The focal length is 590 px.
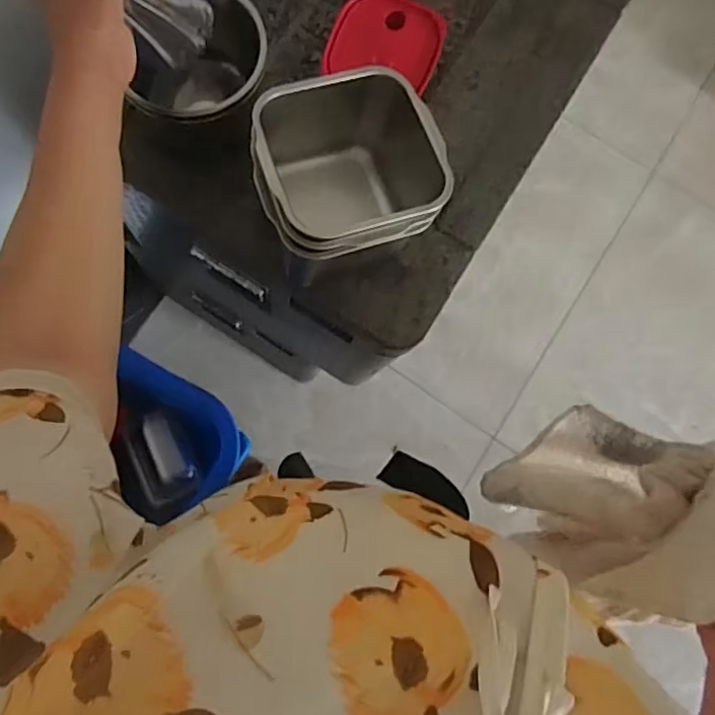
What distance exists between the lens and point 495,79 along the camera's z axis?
0.627 metres

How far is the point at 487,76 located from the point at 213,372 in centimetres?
85.6

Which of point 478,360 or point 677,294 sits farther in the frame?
point 677,294

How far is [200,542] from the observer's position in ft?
0.826

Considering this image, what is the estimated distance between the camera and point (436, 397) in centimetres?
133.7

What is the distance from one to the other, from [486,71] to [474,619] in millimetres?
557

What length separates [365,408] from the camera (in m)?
1.306

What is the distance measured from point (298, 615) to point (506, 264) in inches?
48.48

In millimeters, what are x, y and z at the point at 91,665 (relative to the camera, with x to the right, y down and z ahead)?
(-85, 97, 185)

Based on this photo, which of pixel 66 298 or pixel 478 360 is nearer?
pixel 66 298

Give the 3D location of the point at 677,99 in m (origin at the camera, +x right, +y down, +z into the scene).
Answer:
(0.729, -0.601, 1.412)

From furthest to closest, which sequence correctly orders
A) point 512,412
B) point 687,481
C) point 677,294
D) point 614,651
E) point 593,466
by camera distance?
point 677,294
point 512,412
point 593,466
point 687,481
point 614,651

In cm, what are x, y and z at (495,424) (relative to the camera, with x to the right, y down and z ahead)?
(29.0, 13.9, 134.4)

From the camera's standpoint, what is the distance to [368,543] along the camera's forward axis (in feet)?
0.946

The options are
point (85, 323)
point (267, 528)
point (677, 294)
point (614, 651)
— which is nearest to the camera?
point (267, 528)

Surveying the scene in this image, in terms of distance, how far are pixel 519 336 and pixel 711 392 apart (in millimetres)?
445

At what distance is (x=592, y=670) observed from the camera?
0.292m

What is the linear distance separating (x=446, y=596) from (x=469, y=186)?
17.36 inches

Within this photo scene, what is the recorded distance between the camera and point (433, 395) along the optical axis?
4.383 feet

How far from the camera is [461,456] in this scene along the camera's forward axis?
4.358ft

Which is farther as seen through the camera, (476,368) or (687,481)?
(476,368)

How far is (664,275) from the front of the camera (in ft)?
5.033

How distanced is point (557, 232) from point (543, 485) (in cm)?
97.6
